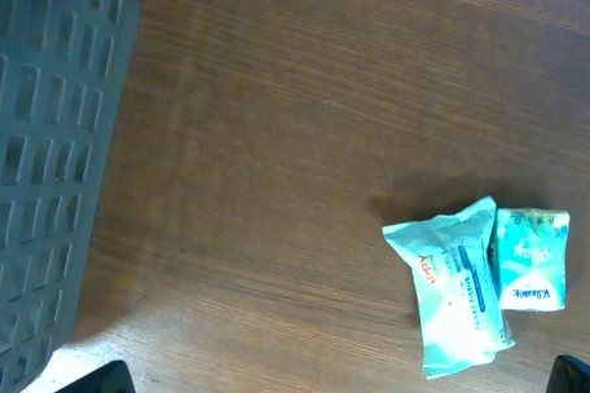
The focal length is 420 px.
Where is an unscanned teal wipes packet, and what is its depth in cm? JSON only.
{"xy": [441, 244], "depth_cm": 30.8}
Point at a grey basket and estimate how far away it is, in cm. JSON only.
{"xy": [30, 56], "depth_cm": 21.8}
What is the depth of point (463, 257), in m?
0.304
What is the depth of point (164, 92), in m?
0.338
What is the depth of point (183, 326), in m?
0.358
